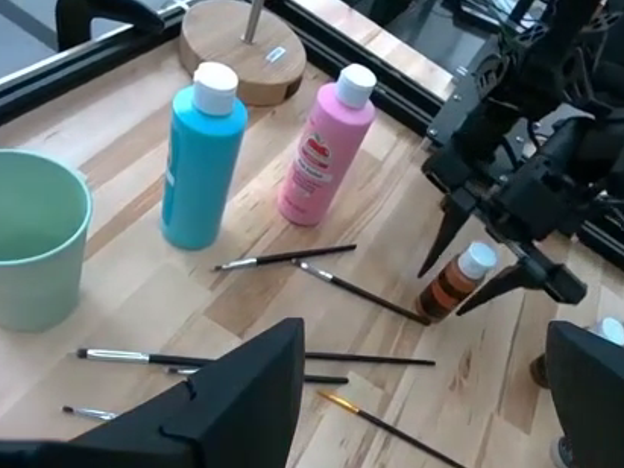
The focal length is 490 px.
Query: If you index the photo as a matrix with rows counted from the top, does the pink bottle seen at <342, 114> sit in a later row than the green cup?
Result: No.
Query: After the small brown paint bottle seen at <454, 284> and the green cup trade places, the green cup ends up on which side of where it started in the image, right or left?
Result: Right.
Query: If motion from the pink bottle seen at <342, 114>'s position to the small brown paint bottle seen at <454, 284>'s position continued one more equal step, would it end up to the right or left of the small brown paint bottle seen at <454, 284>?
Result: Right.
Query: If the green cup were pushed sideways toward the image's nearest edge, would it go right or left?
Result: Left.
